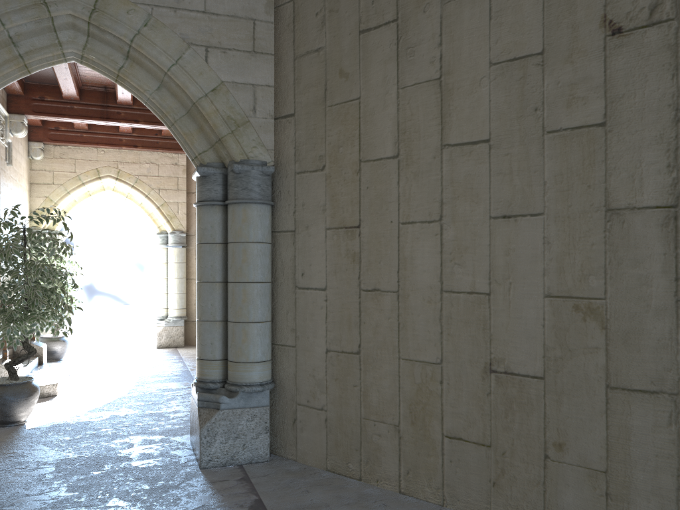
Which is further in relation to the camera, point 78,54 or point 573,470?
point 78,54

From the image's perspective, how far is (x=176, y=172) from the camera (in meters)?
8.89

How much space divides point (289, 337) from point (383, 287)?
2.52 feet

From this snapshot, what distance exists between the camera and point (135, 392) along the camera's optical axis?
5.52 meters

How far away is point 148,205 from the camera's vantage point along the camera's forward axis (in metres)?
8.83

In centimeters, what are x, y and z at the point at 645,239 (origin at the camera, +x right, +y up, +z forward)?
(114, 16, 219)

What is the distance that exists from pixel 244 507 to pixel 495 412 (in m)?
1.25

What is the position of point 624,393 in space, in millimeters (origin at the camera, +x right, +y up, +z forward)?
(1087, -424, 2246)

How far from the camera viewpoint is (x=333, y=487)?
3.05 meters

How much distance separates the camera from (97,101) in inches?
276

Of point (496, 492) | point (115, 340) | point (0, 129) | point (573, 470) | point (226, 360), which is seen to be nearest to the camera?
point (573, 470)

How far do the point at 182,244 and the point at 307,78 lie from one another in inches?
236

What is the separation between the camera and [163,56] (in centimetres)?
325

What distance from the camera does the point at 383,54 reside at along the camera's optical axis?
301 centimetres

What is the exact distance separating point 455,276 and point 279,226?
1245mm

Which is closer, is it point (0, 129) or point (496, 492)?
point (496, 492)

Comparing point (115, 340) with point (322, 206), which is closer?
point (322, 206)

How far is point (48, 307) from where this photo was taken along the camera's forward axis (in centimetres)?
440

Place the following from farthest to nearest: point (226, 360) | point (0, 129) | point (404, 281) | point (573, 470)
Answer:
point (0, 129) > point (226, 360) > point (404, 281) > point (573, 470)

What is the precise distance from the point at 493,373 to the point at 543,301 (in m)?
0.40

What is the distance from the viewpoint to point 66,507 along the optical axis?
9.12 ft

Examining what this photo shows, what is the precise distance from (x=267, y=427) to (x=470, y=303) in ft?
4.86

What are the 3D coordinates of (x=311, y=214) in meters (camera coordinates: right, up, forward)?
(-0.16, 0.39, 3.36)
